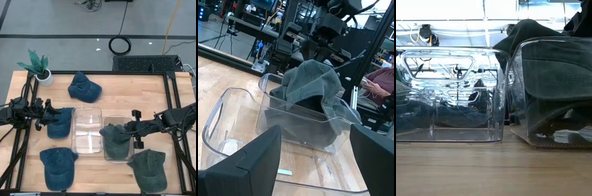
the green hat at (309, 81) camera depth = 36 centimetres
